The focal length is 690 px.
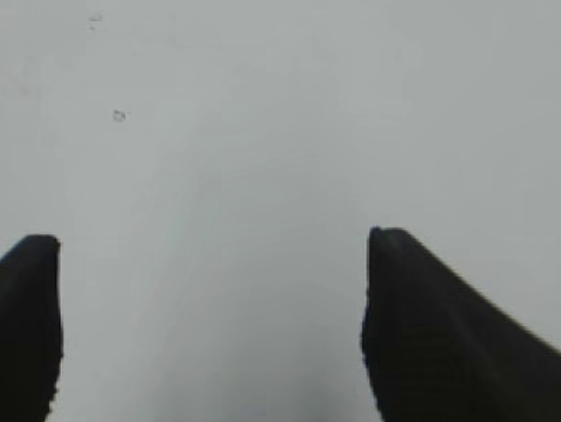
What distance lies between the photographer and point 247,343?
0.340 m

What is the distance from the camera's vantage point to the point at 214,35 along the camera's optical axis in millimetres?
443

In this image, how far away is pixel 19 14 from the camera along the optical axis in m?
0.430

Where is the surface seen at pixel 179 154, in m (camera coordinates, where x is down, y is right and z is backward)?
(-0.032, -0.058, -0.391)

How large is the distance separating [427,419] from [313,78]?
35.4cm

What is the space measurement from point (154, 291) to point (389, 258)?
254mm

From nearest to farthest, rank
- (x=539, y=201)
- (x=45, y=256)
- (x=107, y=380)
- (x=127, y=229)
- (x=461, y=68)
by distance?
(x=45, y=256) < (x=107, y=380) < (x=127, y=229) < (x=539, y=201) < (x=461, y=68)

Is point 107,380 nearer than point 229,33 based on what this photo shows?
Yes

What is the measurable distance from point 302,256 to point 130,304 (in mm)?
92

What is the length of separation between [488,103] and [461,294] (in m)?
0.368

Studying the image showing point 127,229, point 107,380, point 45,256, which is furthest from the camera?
point 127,229

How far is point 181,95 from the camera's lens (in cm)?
41.4

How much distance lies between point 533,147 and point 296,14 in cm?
17.2

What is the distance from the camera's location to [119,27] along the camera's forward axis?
43.6 cm

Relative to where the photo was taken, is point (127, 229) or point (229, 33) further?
point (229, 33)

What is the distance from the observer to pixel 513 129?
43.4 centimetres

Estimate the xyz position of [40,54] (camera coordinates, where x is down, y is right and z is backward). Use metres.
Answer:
(-0.097, -0.150, -0.415)

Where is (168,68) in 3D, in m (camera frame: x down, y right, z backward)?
(-0.089, -0.070, -0.424)

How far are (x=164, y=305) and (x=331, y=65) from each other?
193 mm

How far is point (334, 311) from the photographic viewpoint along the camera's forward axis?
35.6 centimetres

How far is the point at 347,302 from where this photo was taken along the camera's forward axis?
14.14 inches

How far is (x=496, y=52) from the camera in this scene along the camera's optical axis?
0.467 meters

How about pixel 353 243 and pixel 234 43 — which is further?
pixel 234 43
